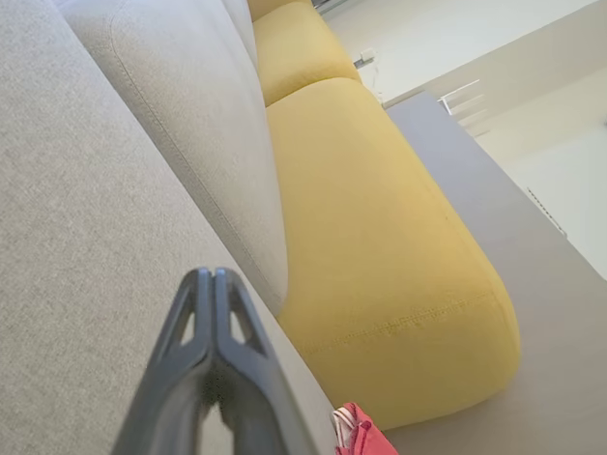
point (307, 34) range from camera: 2.098 m
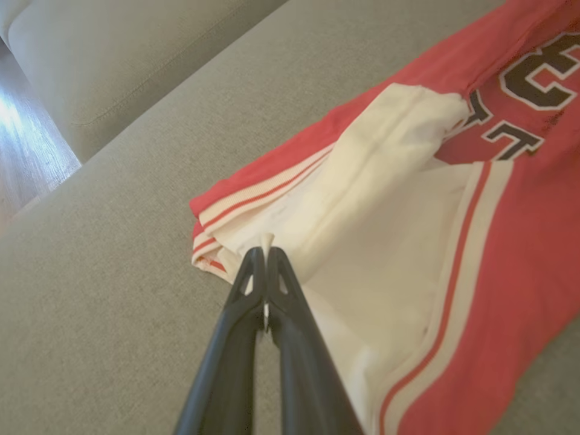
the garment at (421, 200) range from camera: 0.162 m
